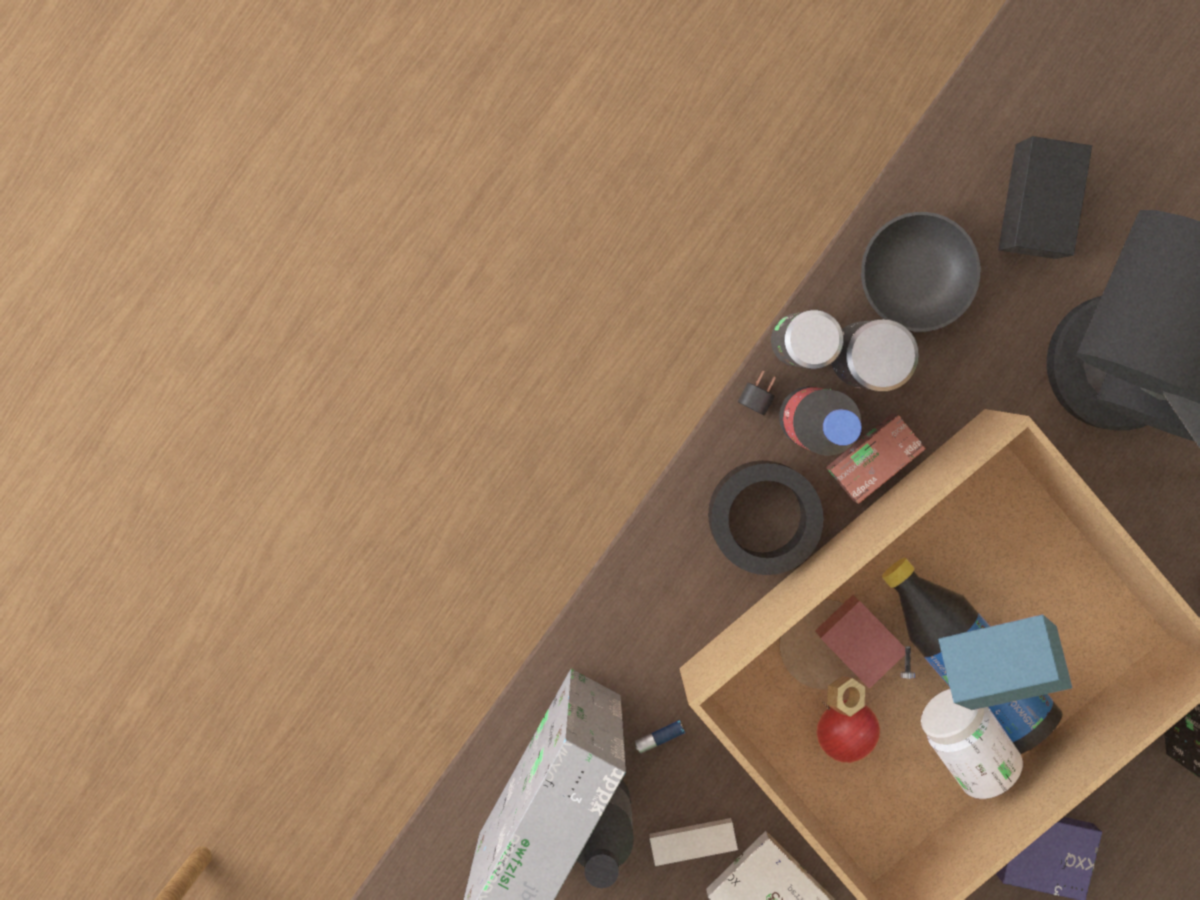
Input: Find the depth of the bottle @ (820, 420). Report lengths in feet.
Output: That's 4.8 ft.
Input: Distance from camera: which is greater, the spot at (268, 735) or the charger @ (757, 397)?
Output: My answer is the spot at (268, 735).
Input: The spot at (804, 338) — depth in feet?
Output: Looks like 5.0 ft.
Input: Distance from camera: which is greater, the spot at (565, 724) or the battery @ (659, 736)?
Output: The battery @ (659, 736) is further.
Input: Is the spot at (1136, 607) further back in the scene than the spot at (565, 152)? True or false?
Output: False.
Input: Camera-to-bowl @ (920, 271) range in feet?
Output: Roughly 5.4 ft.
